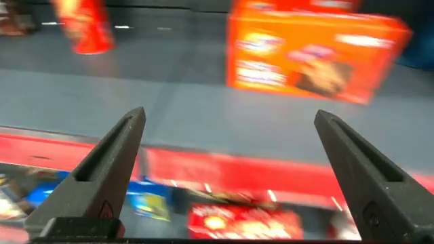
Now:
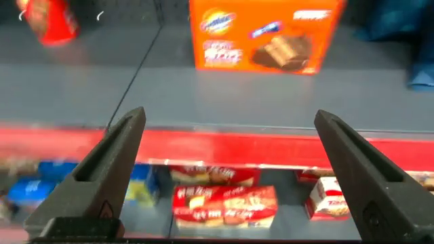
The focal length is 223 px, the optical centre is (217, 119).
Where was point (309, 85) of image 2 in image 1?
[351, 113]
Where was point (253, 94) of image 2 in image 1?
[292, 119]
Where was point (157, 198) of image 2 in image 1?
[173, 214]
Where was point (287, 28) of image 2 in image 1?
[332, 53]
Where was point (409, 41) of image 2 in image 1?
out of view
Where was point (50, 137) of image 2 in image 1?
[81, 152]
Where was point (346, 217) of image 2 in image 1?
out of view
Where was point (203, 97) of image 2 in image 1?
[239, 119]
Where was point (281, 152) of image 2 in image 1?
[323, 187]
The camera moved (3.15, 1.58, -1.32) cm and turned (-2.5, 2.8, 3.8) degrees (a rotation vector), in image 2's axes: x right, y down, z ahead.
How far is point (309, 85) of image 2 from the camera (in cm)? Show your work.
Same point in image 1: (351, 113)
Lens distortion: small
Without the rotation = (351, 113) rotated by (2.5, -2.8, -3.8) degrees = (336, 95)
Shift in x = 336 - 309 = 27 px
Pixels from centre = 336 - 217 = 119 px
Depth = (focal length · move right - pixels from centre · move ahead) / shift = (223 · 3.15 - 119 · (-1.32)) / 27 = (702.45 - (-157.08)) / 27 = 859.53 / 27 = 31.8 cm
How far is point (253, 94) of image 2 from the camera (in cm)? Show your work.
Same point in image 1: (292, 119)
Lens distortion: small
Without the rotation = (292, 119) rotated by (2.5, -2.8, -3.8) degrees = (280, 105)
Shift in x = 280 - 253 = 27 px
Pixels from centre = 280 - 217 = 63 px
Depth = (focal length · move right - pixels from centre · move ahead) / shift = (223 · 3.15 - 63 · (-1.32)) / 27 = (702.45 - (-83.16)) / 27 = 785.61 / 27 = 29.1 cm
